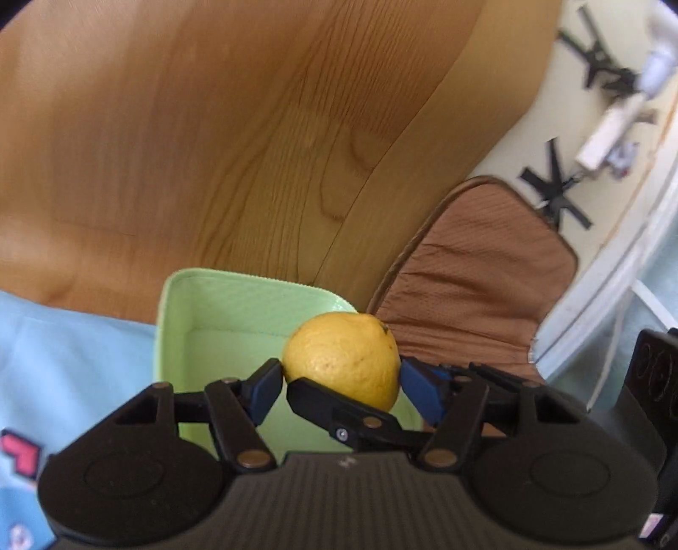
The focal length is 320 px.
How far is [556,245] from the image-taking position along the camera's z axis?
14.31 inches

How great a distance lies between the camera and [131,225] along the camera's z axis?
0.696 feet

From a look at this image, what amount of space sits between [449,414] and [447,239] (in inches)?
9.72

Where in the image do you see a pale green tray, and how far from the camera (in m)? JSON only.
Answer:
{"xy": [237, 305], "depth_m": 0.259}

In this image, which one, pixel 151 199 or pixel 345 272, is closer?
pixel 151 199

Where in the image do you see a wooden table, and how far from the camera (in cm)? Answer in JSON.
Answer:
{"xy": [212, 148], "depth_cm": 19.3}

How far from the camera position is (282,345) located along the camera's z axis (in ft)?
0.915

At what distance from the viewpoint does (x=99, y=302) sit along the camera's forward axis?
207 millimetres

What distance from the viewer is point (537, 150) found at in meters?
0.278

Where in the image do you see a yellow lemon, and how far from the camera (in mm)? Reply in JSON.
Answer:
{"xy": [343, 356], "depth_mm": 121}

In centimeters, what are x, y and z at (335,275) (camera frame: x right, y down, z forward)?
(-1.1, -1.5, 31.3)

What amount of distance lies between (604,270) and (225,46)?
641 millimetres

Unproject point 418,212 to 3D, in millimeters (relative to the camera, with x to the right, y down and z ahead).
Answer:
(68, -74, 288)

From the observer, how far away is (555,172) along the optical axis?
0.299 meters

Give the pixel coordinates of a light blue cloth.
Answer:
[64,351]

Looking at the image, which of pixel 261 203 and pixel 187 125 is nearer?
pixel 187 125

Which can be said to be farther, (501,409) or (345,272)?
(345,272)

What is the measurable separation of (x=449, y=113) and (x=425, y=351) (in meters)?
0.265

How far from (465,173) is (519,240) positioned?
0.401ft

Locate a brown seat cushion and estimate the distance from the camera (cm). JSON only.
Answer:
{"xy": [479, 271], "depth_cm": 33.7}

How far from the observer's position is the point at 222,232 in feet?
0.811

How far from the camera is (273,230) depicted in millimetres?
262
